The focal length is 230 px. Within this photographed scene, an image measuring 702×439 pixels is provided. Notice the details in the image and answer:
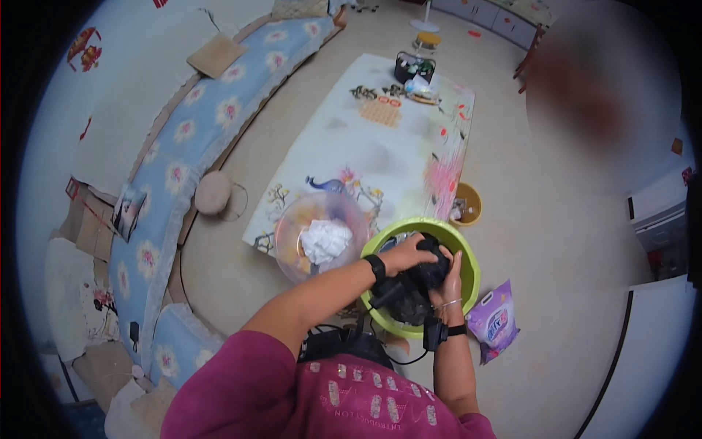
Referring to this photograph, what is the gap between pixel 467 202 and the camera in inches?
47.76

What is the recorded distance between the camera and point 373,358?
0.407 m

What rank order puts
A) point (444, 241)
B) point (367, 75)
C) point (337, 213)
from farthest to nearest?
point (367, 75) > point (337, 213) > point (444, 241)

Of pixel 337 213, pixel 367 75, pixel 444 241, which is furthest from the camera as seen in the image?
pixel 367 75

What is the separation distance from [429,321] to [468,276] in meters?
0.370

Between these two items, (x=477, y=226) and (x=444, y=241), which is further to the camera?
(x=477, y=226)

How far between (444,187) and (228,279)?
137.6 centimetres

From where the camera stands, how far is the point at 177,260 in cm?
118.1

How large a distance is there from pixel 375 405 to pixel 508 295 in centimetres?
126.4

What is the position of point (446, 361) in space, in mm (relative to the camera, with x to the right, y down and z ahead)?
(171, 258, 367)

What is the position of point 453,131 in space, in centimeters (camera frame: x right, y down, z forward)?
(48.8, -51.6, 101.5)

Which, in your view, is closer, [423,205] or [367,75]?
[423,205]

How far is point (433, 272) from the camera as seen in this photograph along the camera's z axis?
1.506ft

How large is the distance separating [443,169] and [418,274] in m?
0.660

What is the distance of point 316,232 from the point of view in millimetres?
844

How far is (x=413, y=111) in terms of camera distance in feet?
3.404

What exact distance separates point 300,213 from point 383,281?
1.922ft

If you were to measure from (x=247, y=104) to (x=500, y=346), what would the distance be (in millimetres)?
2311

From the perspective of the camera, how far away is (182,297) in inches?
44.93

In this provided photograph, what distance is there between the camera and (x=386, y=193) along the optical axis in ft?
3.073

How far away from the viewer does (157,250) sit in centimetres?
94.3

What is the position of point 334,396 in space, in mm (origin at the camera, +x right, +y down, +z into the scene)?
(-29, 187, 204)
